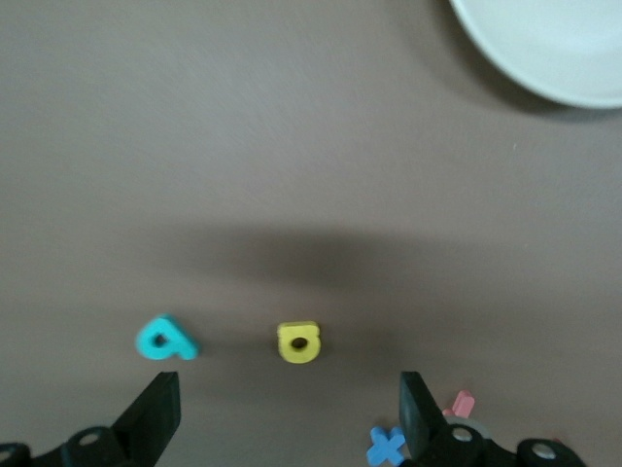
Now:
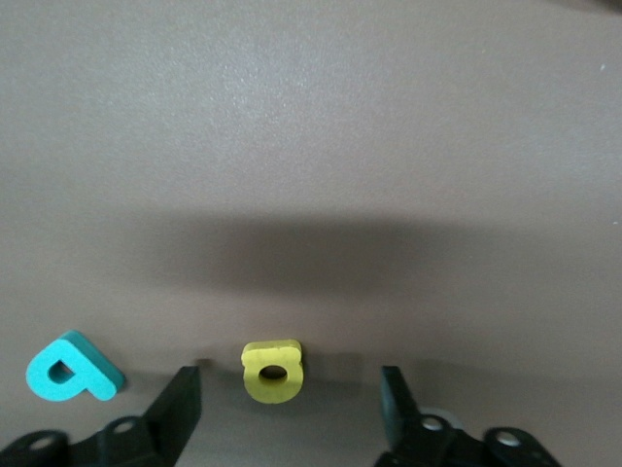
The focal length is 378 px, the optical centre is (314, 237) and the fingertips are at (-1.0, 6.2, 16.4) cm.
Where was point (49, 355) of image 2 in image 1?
[150, 329]
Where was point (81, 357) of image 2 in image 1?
[171, 330]
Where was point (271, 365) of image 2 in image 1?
[298, 337]
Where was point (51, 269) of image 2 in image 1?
[147, 266]
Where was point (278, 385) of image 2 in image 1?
[302, 351]
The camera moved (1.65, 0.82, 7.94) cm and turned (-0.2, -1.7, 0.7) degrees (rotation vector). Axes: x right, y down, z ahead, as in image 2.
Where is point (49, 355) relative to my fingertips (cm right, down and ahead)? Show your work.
Match in image 1: (150, 329)
Lens distortion: small
Without the rotation = (150, 329) rotated by (0.2, 1.7, -0.7) degrees = (164, 328)
Disparity in x = 164 - 49 = 115 px
Pixels from centre = 164 - 314 = -150 px
Depth = (focal length × move right - pixels from centre × move ahead) / disparity = (378 × 1.65 - (-150) × 7.94) / 115 = (623.7 - (-1191)) / 115 = 1814.7 / 115 = 15.8 cm
Right of the camera = (x - centre x) × depth / focal length = (49 - 314) × 15.8 / 378 = -11.1 cm
Down from the camera = (y - centre y) × depth / focal length = (355 - 237) × 15.8 / 378 = 4.9 cm
Offset = (right, down, depth) - fingertips = (-11.1, 4.9, 15.8) - (-1.0, 6.2, 16.4) = (-10.1, -1.3, -0.6) cm
Would the fingertips close on that exact spot? no
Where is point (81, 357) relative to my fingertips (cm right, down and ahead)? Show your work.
Match in image 1: (171, 330)
Lens distortion: small
Without the rotation = (171, 330) rotated by (0.2, 1.7, -0.7) degrees = (185, 329)
Disparity in x = 185 - 81 = 104 px
Pixels from centre = 185 - 314 = -129 px
Depth = (focal length × move right - pixels from centre × move ahead) / disparity = (378 × 1.65 - (-129) × 7.94) / 104 = (623.7 - (-1024.26)) / 104 = 1647.96 / 104 = 15.8 cm
Right of the camera ≈ -9.9 cm
Down from the camera ≈ 5.1 cm
Offset = (right, down, depth) - fingertips = (-9.9, 5.1, 15.8) - (-1.0, 6.2, 16.4) = (-8.9, -1.1, -0.6) cm
Would the fingertips close on that exact spot? no
